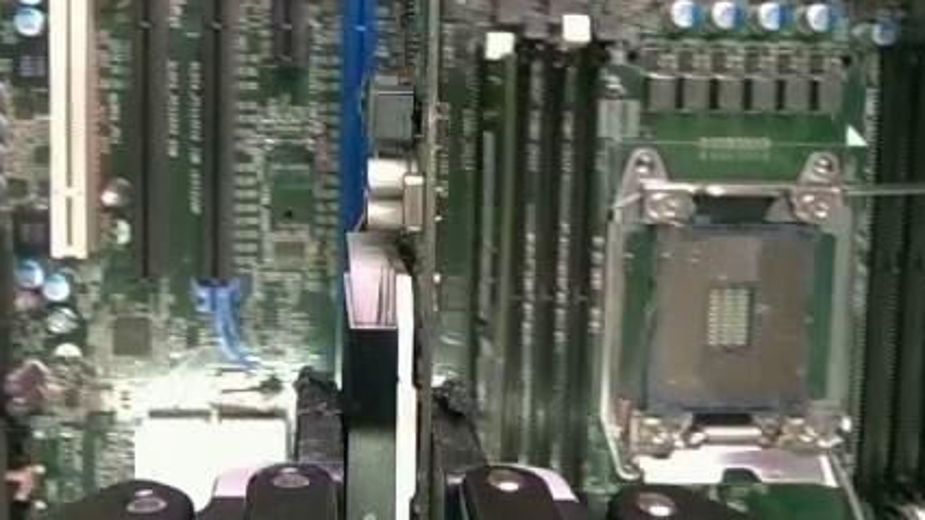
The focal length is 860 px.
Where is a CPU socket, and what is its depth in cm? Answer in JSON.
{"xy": [728, 307], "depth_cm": 26.2}
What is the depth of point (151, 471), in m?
0.26
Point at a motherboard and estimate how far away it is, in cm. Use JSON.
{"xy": [233, 181], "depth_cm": 25.6}
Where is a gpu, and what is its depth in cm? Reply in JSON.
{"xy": [375, 347], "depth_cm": 13.2}
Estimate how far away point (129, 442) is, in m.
0.26
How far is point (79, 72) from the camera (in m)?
0.24
